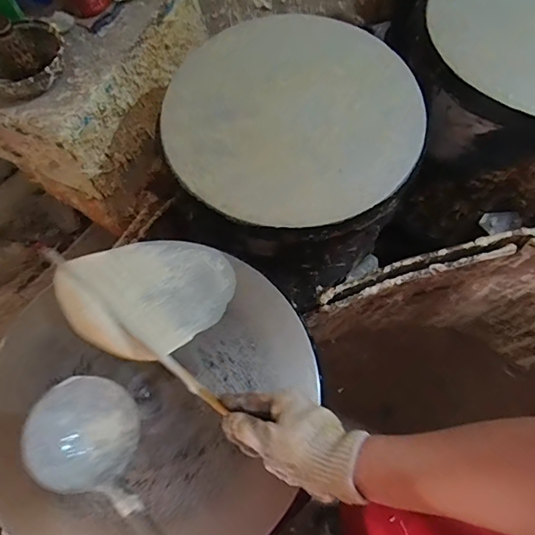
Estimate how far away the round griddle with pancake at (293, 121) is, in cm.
65.1
